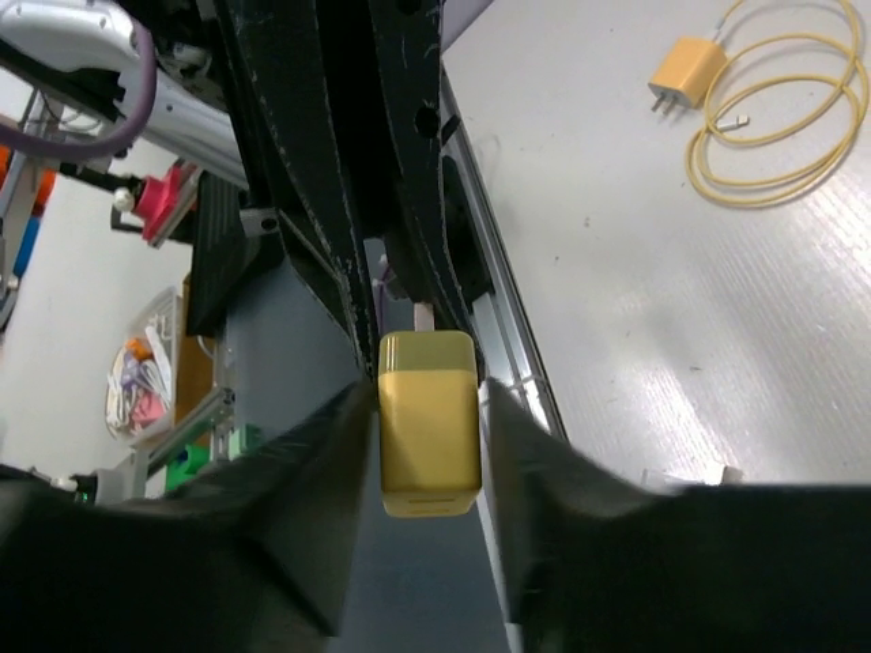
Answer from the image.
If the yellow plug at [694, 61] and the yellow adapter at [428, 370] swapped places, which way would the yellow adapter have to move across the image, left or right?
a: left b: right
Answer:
b: right
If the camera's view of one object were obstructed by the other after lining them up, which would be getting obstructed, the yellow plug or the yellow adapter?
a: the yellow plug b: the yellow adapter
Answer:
a: the yellow plug
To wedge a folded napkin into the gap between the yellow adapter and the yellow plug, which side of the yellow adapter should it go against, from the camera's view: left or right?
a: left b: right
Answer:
b: right
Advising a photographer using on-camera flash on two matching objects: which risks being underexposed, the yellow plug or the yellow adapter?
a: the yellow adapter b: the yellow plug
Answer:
b: the yellow plug
